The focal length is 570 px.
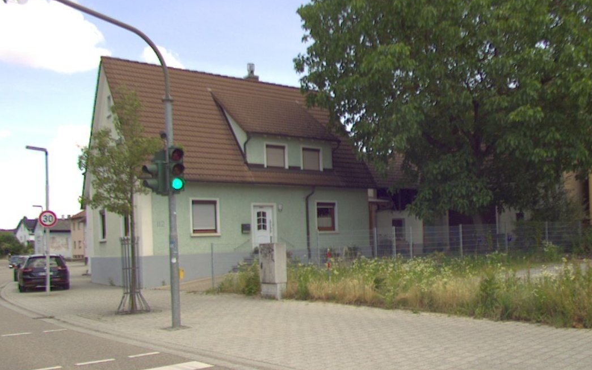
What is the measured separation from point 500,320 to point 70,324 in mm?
8835

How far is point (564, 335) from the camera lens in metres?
8.25

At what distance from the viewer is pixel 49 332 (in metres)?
11.1

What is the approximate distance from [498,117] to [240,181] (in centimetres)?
1067

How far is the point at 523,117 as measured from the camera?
19.7 m

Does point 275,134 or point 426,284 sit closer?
point 426,284

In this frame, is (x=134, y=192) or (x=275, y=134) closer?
(x=134, y=192)

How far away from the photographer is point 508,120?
19828 millimetres

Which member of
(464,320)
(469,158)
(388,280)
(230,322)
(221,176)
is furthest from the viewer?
(221,176)

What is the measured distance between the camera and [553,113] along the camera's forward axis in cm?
2086

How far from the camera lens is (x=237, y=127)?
85.6 ft

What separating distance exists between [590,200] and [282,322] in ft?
84.4

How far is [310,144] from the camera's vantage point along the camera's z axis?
27075mm

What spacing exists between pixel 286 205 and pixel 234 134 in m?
3.86

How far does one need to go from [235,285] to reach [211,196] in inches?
251

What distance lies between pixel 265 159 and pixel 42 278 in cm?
1016

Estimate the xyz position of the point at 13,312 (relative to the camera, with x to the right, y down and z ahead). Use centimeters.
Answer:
(-735, 329, 1543)

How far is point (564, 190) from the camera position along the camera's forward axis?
84.7 ft

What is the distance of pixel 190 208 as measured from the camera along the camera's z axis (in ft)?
77.6

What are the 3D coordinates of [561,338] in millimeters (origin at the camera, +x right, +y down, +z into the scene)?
(3976, 2220, 7971)

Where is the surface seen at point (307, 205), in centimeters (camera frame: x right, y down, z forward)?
(55, 93, 2659)

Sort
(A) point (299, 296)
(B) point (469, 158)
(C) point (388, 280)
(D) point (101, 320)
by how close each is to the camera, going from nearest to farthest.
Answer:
1. (D) point (101, 320)
2. (C) point (388, 280)
3. (A) point (299, 296)
4. (B) point (469, 158)

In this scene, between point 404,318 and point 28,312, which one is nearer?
point 404,318
